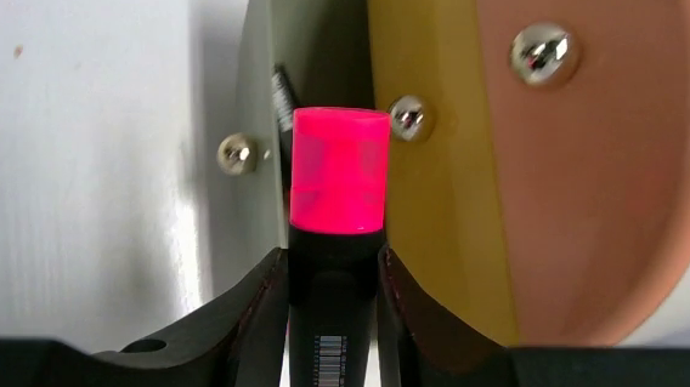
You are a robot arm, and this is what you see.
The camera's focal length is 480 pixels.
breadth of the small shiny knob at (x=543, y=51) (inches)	0.9
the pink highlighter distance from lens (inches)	4.9
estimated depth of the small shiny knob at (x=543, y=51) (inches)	6.1
